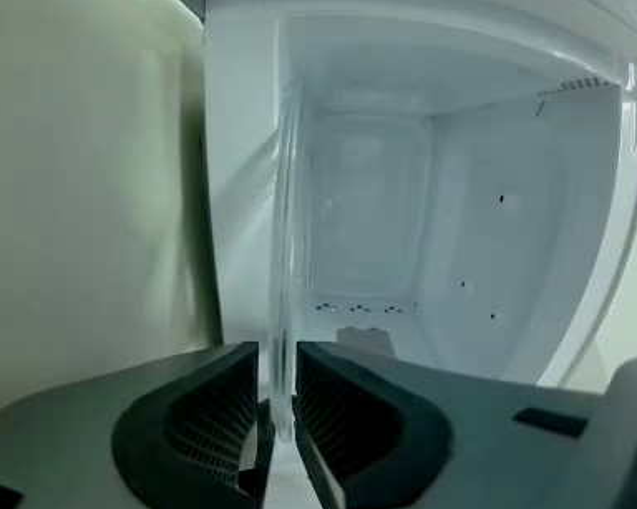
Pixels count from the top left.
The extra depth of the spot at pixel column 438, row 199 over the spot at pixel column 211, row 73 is 17.6 cm.
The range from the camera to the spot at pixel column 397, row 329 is 29.7 cm.
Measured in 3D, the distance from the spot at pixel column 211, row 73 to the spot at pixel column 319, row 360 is 14.0 cm.
